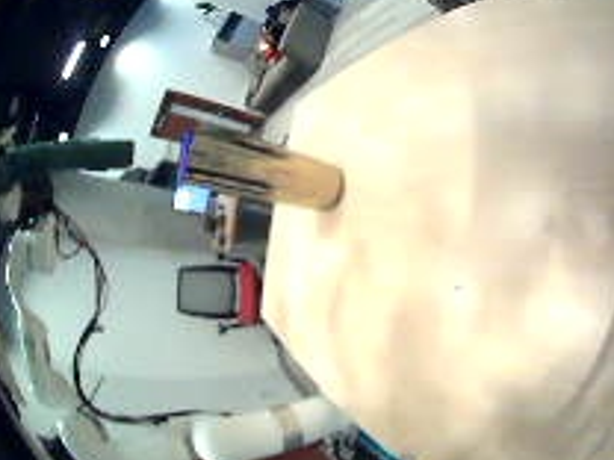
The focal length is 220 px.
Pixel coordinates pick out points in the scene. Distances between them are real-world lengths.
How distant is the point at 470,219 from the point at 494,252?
4.7 centimetres

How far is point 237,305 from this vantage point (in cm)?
198.4

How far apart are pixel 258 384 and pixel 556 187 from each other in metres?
2.430

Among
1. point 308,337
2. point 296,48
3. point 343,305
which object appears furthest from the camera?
point 296,48

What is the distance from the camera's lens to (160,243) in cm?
228.8

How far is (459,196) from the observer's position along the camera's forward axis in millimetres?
223

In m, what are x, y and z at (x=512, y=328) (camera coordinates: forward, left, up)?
(0.150, -0.199, -0.106)

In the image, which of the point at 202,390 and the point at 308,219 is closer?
the point at 308,219

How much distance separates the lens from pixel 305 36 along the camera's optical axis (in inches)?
81.06

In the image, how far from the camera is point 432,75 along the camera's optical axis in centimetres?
26.7

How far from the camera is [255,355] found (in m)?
2.169

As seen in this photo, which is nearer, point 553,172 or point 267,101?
point 553,172

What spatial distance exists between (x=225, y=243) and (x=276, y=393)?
1.505 meters

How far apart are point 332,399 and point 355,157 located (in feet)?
1.618

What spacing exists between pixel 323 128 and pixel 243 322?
5.303 ft

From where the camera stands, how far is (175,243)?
2381 mm

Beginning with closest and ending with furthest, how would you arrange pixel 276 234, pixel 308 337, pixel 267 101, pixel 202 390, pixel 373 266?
pixel 373 266, pixel 308 337, pixel 276 234, pixel 202 390, pixel 267 101

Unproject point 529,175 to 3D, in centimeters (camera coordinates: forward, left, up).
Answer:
(14.8, -22.4, 5.6)

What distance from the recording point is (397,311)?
28.6 cm

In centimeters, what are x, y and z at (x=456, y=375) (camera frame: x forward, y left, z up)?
(19.2, -16.4, -17.8)

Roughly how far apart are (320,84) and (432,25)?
2.217m

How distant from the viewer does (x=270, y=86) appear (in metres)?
2.753
